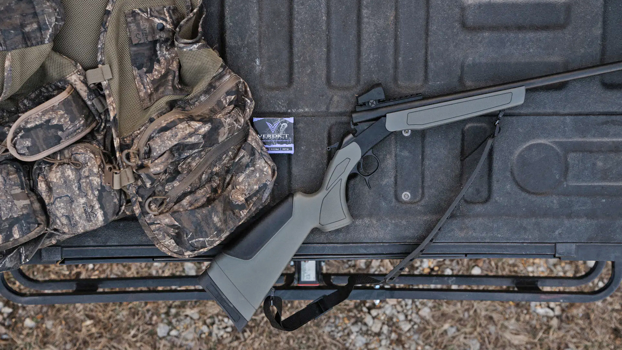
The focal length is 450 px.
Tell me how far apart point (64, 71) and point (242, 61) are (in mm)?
608

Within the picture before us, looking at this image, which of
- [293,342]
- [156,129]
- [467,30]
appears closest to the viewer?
[156,129]

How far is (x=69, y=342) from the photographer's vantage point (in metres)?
2.29

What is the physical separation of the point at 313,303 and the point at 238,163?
2.05 feet

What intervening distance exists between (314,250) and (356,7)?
3.15 ft

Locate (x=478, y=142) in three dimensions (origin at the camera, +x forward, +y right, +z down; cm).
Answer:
(175, 66, -13)

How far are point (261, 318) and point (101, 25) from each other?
1548 mm

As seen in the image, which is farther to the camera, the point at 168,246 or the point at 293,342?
the point at 293,342

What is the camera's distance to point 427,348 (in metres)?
2.32

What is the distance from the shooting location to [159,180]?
4.95 ft

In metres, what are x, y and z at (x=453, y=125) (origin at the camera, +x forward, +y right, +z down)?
(1.74, 0.56, -0.19)

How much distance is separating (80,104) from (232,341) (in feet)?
4.66

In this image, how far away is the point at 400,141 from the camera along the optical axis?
1.75 m

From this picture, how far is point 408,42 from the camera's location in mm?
1715

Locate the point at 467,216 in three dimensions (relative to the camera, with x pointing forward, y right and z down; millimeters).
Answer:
(1782, 625, 166)

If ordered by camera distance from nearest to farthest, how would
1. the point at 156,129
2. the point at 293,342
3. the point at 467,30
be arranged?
the point at 156,129 < the point at 467,30 < the point at 293,342

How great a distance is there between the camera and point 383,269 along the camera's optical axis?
2312 mm

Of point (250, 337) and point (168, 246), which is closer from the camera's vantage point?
point (168, 246)

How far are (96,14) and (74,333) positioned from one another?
167 cm

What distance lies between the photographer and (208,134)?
4.84 ft

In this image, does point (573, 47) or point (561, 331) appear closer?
point (573, 47)

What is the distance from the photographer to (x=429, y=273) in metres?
2.28

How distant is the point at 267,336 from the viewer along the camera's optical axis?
2297 mm
